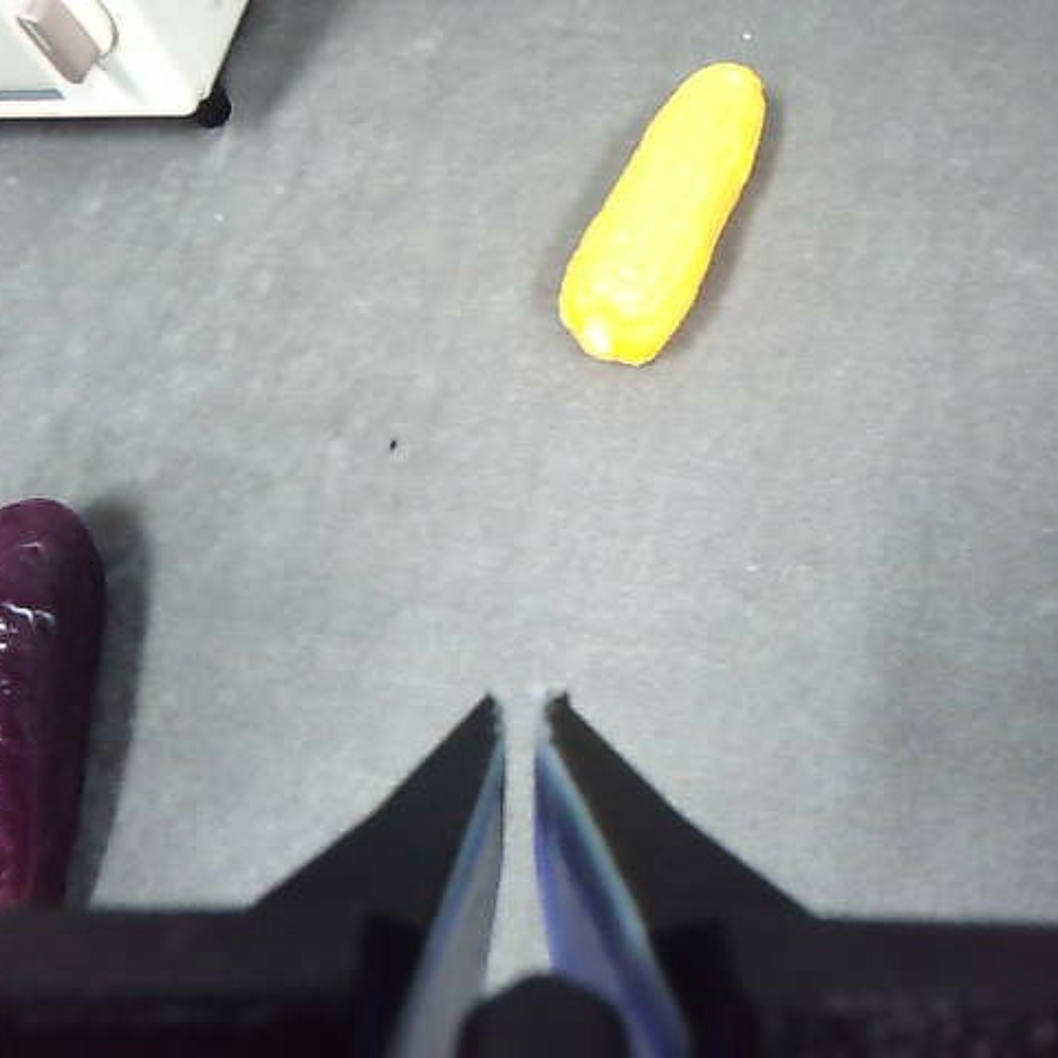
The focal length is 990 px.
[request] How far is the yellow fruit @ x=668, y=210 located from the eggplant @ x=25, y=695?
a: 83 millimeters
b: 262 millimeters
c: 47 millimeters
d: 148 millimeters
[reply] b
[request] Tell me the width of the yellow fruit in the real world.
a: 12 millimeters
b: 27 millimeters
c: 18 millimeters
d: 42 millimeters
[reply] d
